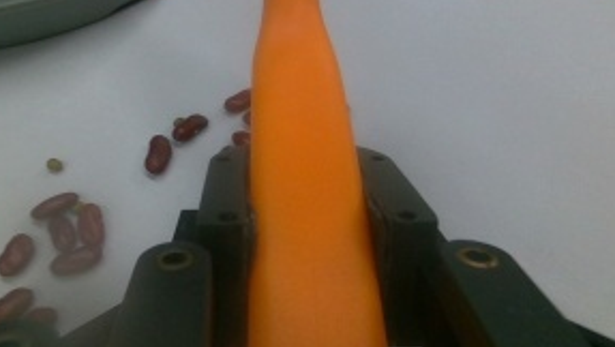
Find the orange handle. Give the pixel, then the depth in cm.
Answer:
[305,200], 8.1 cm

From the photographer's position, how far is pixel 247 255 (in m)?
0.077

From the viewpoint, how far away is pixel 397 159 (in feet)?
0.617

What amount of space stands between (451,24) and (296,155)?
19.5 centimetres

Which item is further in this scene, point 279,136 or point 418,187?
point 418,187

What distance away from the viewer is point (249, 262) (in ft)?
0.259

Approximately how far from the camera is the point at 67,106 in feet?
0.590

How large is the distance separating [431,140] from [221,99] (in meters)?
0.088

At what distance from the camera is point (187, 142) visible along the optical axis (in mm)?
178

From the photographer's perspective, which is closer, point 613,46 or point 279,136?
point 279,136

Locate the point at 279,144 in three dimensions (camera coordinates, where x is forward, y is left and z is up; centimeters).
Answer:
(8.0, 0.5, 0.5)

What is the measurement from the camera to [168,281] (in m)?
0.064

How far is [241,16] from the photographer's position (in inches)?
8.95

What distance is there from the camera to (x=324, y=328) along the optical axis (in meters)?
0.072

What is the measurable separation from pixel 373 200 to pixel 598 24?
241 millimetres

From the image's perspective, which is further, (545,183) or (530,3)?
(530,3)

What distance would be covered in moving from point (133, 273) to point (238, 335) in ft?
0.071

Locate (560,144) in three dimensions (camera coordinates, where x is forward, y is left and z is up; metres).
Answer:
(0.205, -0.104, 0.012)
